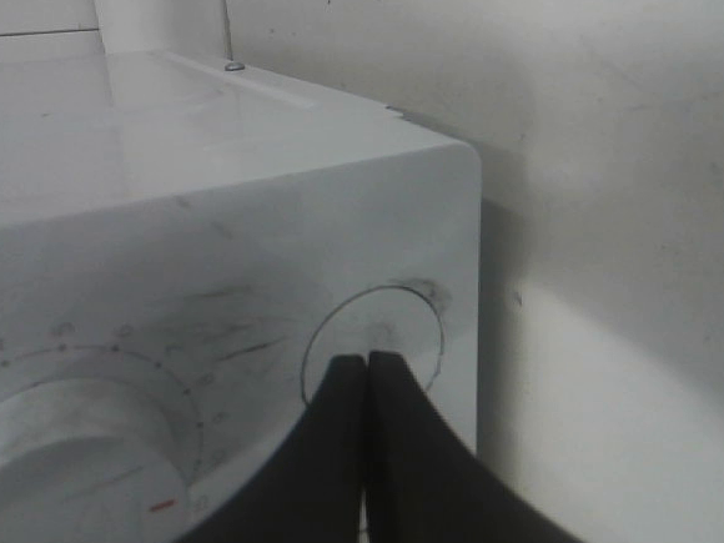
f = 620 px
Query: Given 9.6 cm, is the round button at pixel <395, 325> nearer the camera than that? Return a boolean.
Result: false
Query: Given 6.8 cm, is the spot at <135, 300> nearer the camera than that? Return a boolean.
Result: false
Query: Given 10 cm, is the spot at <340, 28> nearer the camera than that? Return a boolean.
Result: false
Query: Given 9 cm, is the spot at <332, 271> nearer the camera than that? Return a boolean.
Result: false
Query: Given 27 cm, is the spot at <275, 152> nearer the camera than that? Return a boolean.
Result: true
